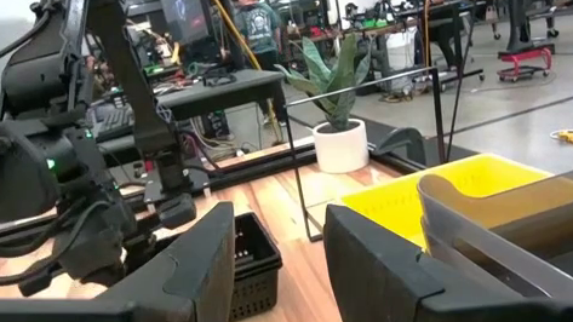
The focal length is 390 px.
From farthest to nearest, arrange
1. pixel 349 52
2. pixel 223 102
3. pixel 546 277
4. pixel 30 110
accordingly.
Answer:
1. pixel 223 102
2. pixel 349 52
3. pixel 30 110
4. pixel 546 277

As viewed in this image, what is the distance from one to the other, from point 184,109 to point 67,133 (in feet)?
2.365

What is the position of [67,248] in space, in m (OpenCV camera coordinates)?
(-0.198, 0.079, 0.337)

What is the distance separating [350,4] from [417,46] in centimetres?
92.4

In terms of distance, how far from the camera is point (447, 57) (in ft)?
12.759

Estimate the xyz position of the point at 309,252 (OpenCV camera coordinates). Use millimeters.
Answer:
(27, 111, 486)

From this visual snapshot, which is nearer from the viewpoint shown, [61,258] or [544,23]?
[61,258]

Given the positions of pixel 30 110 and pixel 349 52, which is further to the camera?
pixel 349 52

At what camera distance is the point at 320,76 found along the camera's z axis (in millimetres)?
689

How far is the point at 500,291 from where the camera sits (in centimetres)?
17.4

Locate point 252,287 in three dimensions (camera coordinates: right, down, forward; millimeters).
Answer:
(-34, 123, 385)

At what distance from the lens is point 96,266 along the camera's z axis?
356mm

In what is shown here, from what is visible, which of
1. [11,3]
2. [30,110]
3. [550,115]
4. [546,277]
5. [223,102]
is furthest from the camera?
[11,3]

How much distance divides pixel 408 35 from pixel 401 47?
0.438 ft

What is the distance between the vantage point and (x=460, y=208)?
0.781 feet

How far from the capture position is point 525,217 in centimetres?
25.5

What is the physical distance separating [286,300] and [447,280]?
0.363m

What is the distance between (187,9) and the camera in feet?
3.660

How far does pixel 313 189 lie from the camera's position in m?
0.671

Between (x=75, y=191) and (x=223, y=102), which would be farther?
(x=223, y=102)

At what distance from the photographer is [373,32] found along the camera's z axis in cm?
404.8

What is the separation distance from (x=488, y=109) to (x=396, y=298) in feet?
12.710

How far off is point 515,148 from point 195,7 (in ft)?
7.800
